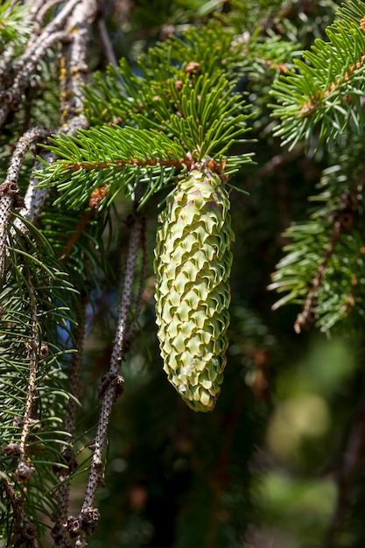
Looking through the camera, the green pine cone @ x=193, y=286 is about 45.7 centimetres away.
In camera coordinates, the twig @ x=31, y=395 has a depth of 44.2 centimetres.
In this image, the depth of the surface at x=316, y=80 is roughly 48.5 centimetres.
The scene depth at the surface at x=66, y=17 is 59.8 centimetres.
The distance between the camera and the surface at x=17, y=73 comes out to 55.3 centimetres.
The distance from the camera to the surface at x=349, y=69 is 47.1 centimetres.
